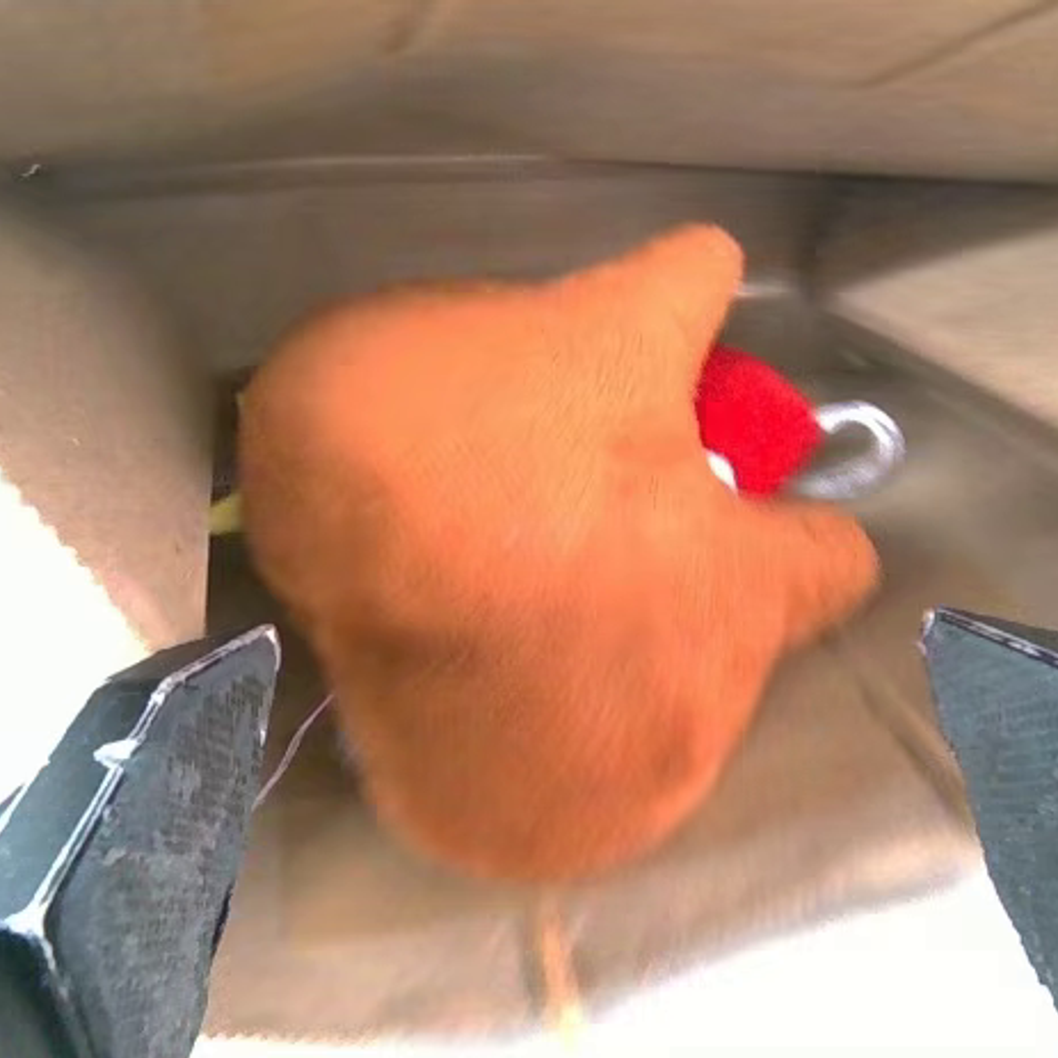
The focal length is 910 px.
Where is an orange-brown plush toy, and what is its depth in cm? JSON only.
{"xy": [547, 615], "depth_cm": 12.9}
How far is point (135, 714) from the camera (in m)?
0.073
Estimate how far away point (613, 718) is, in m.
0.130
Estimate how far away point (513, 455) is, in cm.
13.0
